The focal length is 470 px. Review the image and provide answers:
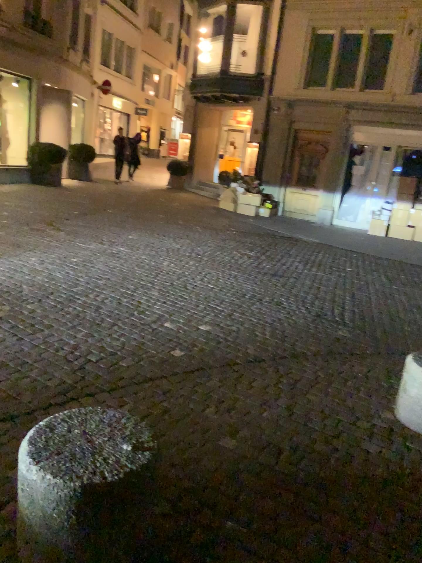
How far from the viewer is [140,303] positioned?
440 centimetres

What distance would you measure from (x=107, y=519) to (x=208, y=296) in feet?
11.3

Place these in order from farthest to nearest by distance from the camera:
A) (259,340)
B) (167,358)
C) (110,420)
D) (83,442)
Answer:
(259,340) → (167,358) → (110,420) → (83,442)

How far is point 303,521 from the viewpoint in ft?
6.34

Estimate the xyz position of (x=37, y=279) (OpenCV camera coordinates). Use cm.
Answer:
(-170, 4, 457)

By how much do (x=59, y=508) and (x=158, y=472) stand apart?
368mm

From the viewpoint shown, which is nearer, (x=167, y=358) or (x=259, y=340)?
(x=167, y=358)

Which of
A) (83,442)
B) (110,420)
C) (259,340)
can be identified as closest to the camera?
(83,442)

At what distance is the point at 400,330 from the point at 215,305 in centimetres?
189

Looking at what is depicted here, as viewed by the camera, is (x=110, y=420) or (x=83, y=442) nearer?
(x=83, y=442)

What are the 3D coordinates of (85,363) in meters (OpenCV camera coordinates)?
(-0.83, 0.58, 3.11)

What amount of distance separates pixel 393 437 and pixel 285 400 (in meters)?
0.65

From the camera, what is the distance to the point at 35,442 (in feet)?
5.27

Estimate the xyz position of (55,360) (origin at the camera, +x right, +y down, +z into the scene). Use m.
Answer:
(-1.03, 0.56, 3.08)

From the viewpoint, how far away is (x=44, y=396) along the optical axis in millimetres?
2666

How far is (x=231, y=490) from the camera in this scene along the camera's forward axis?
6.80 ft

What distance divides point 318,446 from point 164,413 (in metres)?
0.86

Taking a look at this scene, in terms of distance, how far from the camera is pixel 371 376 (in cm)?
350

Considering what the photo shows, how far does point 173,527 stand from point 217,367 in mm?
1583

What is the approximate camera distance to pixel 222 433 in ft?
8.21

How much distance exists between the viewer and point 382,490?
2197 millimetres

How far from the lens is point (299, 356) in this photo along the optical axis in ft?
12.2
